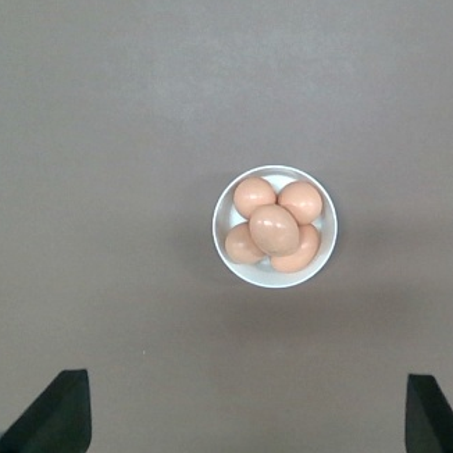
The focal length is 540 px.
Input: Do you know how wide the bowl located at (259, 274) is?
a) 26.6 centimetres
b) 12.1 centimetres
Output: b
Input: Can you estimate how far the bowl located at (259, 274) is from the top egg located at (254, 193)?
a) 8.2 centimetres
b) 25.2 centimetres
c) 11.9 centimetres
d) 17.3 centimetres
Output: a
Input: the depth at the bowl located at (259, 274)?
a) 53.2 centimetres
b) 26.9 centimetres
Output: a
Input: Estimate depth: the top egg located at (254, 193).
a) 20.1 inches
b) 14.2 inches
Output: a
